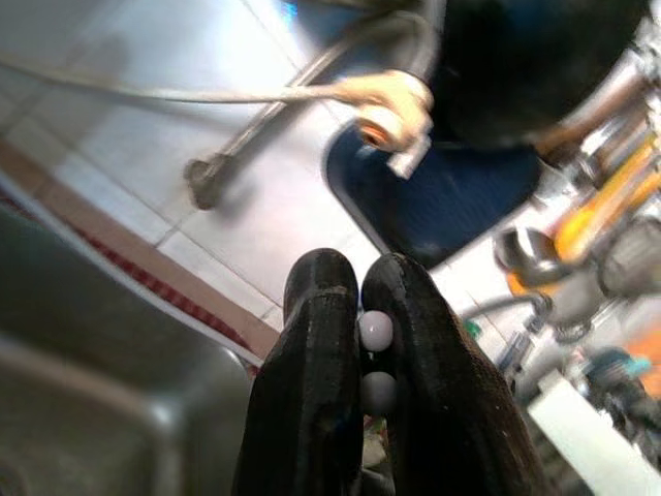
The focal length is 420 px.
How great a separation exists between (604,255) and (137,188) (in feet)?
2.321

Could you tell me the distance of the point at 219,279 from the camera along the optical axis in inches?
22.49

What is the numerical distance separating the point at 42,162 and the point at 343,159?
32.8 centimetres

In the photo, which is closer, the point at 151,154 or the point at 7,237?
the point at 7,237

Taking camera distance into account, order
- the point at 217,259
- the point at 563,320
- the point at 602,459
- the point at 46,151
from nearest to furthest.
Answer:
the point at 46,151 < the point at 217,259 < the point at 602,459 < the point at 563,320

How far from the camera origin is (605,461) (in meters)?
0.639

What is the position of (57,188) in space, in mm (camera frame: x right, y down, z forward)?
(-291, -61, 433)

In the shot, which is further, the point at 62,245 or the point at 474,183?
the point at 474,183

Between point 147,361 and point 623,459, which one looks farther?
point 623,459

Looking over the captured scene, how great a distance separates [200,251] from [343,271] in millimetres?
487

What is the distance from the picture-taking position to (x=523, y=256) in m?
0.670

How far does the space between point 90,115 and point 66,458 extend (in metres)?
0.352

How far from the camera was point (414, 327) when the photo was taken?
0.227 ft

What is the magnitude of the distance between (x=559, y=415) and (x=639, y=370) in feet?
0.706

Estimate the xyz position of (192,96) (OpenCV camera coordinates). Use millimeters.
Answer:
(-140, -150, 410)

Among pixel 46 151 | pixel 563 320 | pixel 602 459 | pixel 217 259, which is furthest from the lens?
pixel 563 320

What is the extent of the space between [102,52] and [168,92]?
0.231 ft

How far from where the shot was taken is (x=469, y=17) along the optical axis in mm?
355

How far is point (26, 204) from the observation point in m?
0.373

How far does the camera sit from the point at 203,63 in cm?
43.5

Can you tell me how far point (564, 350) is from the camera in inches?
30.92

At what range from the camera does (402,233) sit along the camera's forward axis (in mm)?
579

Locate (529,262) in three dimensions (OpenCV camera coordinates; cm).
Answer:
(32.0, 2.6, 67.1)
